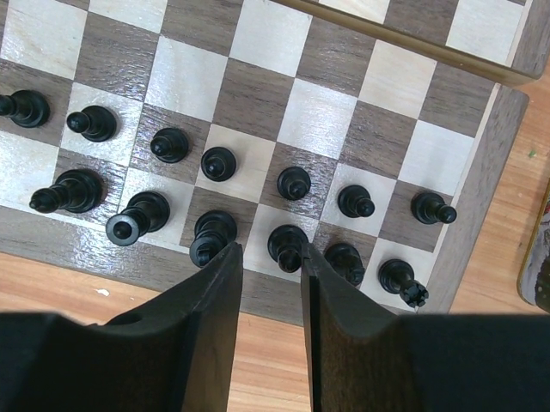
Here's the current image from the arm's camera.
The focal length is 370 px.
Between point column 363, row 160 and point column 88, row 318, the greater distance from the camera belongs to point column 88, row 318.
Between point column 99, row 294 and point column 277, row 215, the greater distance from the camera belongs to point column 99, row 294.
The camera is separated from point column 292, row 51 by 16.4 centimetres.
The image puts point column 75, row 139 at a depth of 16.6 centimetres.
